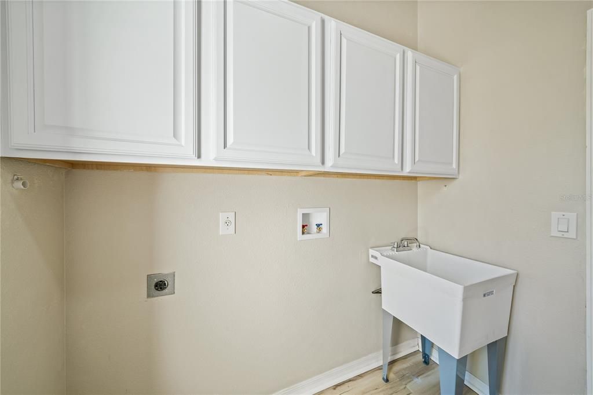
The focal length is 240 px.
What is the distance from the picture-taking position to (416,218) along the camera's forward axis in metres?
1.88

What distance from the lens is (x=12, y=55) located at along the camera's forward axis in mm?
672

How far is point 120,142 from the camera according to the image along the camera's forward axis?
0.79 metres

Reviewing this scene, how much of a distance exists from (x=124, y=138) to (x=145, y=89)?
0.58 feet

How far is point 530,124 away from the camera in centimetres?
126

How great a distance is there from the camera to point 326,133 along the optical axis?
1.13 meters

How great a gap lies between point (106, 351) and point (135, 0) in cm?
137

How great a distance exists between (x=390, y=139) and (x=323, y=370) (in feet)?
4.80

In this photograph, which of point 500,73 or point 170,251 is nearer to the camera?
point 170,251

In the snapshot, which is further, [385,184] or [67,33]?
[385,184]

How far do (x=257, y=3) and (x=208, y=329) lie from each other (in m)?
1.49

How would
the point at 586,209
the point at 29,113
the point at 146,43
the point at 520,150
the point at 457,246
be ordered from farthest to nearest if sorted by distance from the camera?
the point at 457,246
the point at 520,150
the point at 586,209
the point at 146,43
the point at 29,113

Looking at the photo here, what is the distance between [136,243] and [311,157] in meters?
0.87

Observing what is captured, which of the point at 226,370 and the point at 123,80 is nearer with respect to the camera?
the point at 123,80

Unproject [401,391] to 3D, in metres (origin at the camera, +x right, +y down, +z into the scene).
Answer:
(0.64, 1.19, 1.50)

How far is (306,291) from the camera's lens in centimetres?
148

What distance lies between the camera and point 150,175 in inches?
43.5

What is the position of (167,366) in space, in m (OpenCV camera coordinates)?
(-0.61, 0.80, 1.16)

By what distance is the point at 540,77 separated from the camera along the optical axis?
122 centimetres

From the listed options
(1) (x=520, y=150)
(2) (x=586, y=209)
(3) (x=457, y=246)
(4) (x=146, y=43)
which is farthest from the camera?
(3) (x=457, y=246)

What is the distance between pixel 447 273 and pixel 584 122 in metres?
1.03

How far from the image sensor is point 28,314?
760mm

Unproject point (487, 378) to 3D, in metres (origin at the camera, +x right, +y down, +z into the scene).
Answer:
(1.14, 1.07, 1.45)
